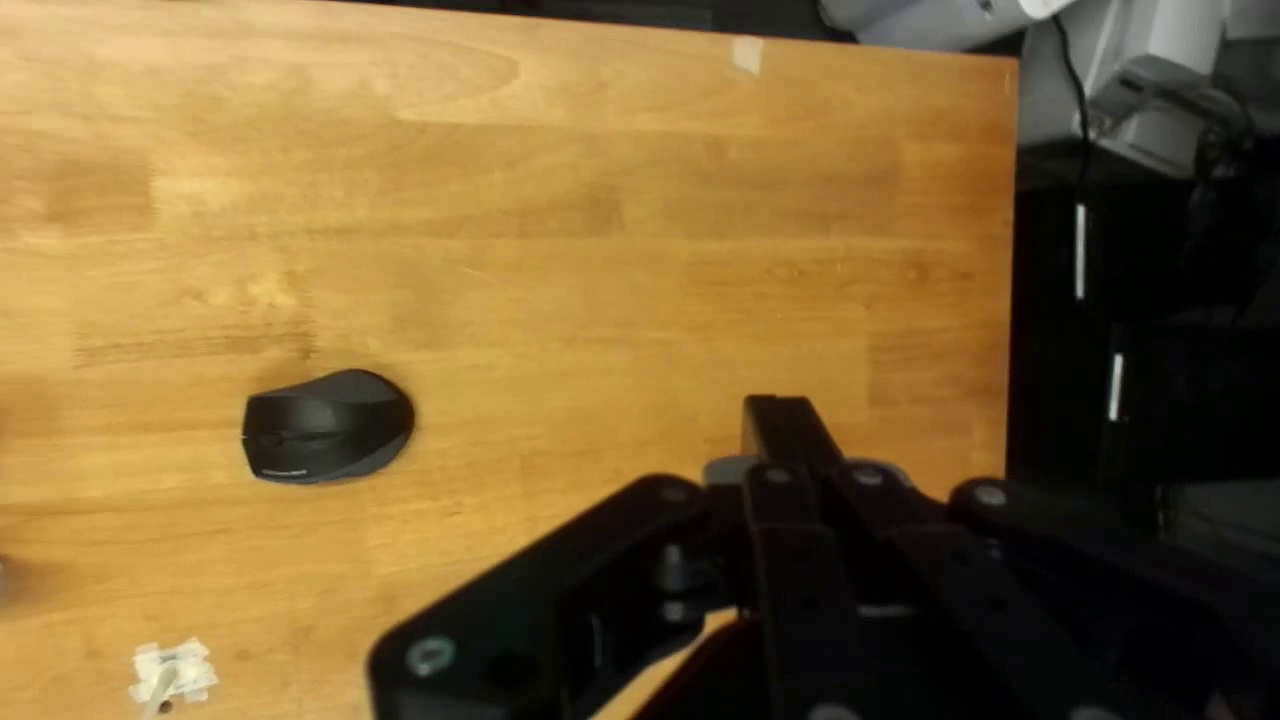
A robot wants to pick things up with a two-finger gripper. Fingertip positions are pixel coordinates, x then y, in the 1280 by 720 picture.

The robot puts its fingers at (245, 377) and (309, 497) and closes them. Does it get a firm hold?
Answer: Yes

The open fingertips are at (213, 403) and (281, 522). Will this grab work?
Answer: No

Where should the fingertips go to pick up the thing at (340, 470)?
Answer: [[325, 356], [339, 487]]

